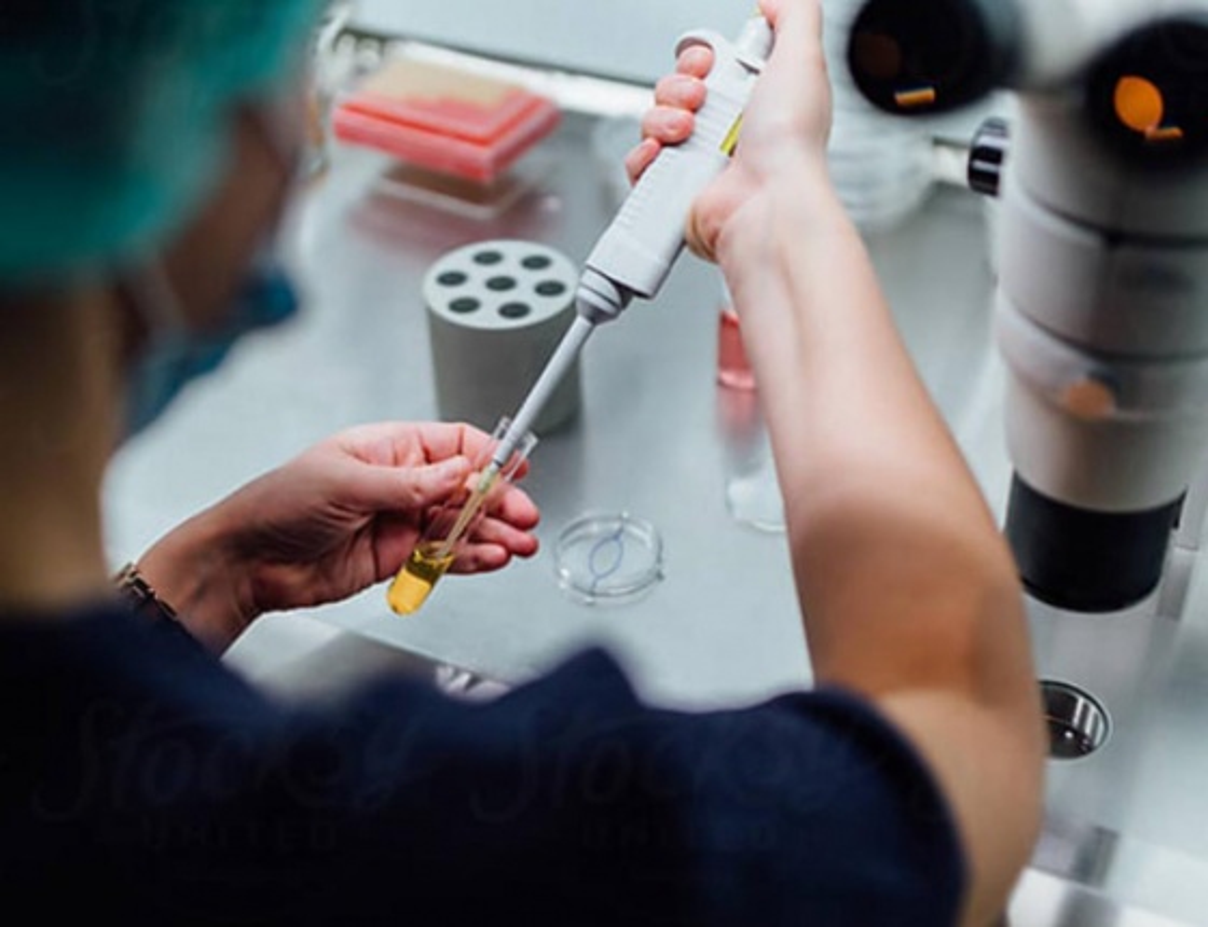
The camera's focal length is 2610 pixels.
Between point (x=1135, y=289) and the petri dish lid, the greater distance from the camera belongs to the petri dish lid.
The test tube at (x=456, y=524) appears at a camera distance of 122.2 cm.
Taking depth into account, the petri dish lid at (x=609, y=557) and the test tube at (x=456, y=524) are 10.6 cm apart.
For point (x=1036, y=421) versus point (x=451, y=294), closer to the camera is point (x=1036, y=421).
